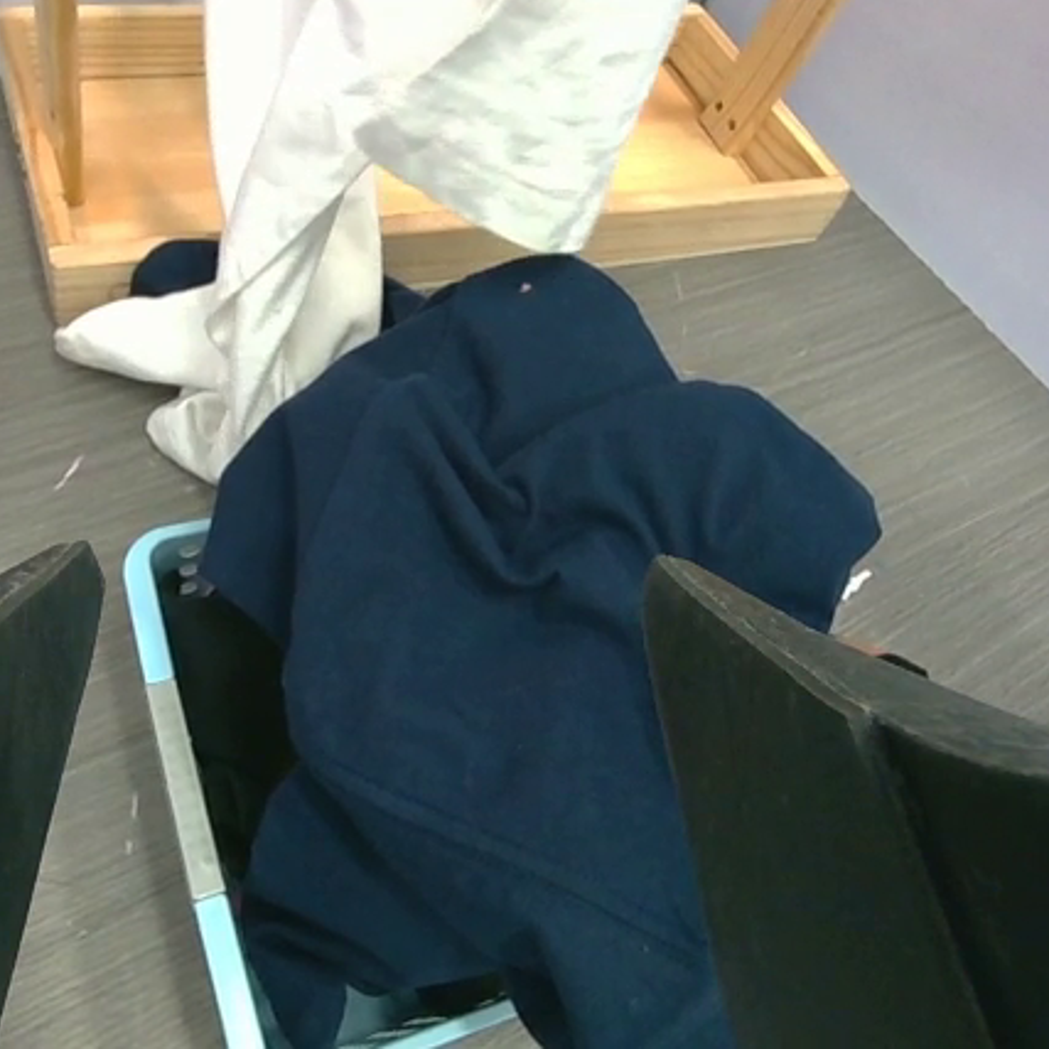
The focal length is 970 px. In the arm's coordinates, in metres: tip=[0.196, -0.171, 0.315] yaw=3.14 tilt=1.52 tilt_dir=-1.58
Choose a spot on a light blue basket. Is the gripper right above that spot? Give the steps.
Light blue basket: pixel (239, 1001)
Spot straight below the gripper: (240, 898)
Offset right in the picture ≈ 0.002 m
Offset up in the picture ≈ -0.032 m
Picture right, in the arm's axes = (cos(yaw), sin(yaw)) = (cos(3.14), sin(3.14)) = (-1.000, 0.002)
Picture up, in the arm's axes = (-sin(yaw), cos(yaw)) = (-0.002, -1.000)
Move = offset right × picture right + offset up × picture up = 0.002 × (-1.000, 0.002) + (-0.032) × (-0.002, -1.000) = (-0.002, 0.032) m
New position = tip + move = (0.196, -0.171) + (-0.002, 0.032) = (0.194, -0.139) m
Distance to move = √((-0.002)² + 0.032²) = 0.032 m
Lined up (within 0.02 m)? 0.032 ≥ 0.02, so no
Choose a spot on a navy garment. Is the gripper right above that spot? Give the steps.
Navy garment: pixel (440, 526)
Spot straight below the gripper: (240, 898)
Offset right in the picture ≈ 0.047 m
Offset up in the picture ≈ 0.095 m
Picture right, in the arm's axes = (cos(yaw), sin(yaw)) = (cos(3.14), sin(3.14)) = (-1.000, 0.002)
Picture up, in the arm's axes = (-sin(yaw), cos(yaw)) = (-0.002, -1.000)
Move = offset right × picture right + offset up × picture up = 0.047 × (-1.000, 0.002) + 0.095 × (-0.002, -1.000) = (-0.047, -0.095) m
New position = tip + move = (0.196, -0.171) + (-0.047, -0.095) = (0.149, -0.266) m
Distance to move = √((-0.047)² + (-0.095)²) = 0.106 m
Lined up (within 0.02 m)? 0.106 ≥ 0.02, so no
